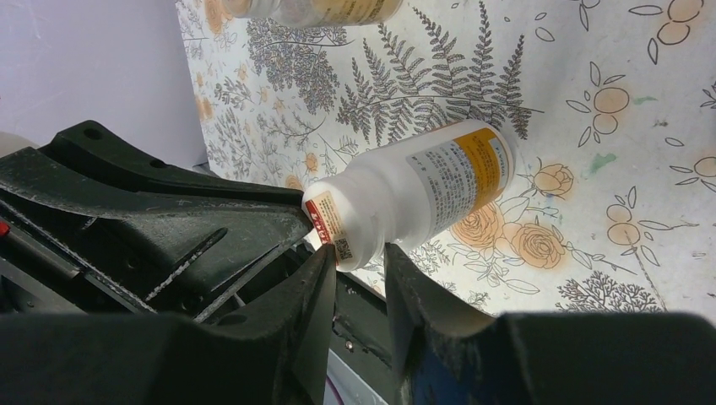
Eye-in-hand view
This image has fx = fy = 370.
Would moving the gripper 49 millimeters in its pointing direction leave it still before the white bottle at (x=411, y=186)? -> no
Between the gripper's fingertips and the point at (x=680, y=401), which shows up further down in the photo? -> the point at (x=680, y=401)
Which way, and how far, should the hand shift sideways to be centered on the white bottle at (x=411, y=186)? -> 21 millimeters to the right
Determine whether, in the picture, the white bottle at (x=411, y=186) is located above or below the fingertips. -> above
